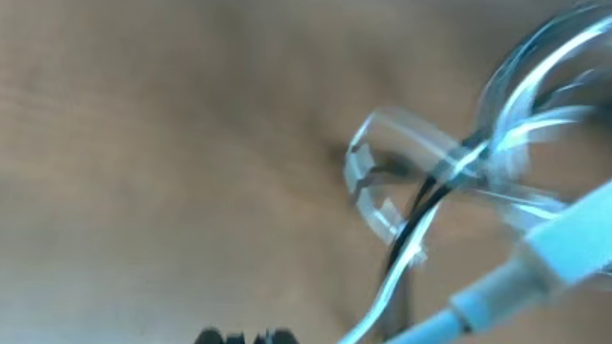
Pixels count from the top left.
distance camera to the point at (426,8) ... 17.7 inches
camera range to the point at (383,59) ... 16.6 inches
the point at (139,281) to the point at (426,8) straight line ... 13.2 inches
farther object (the point at (139,281) | the point at (268,162)) ... the point at (268,162)
depth at the point at (162,328) ... 12.3 inches
the point at (189,195) z-depth ... 13.3 inches
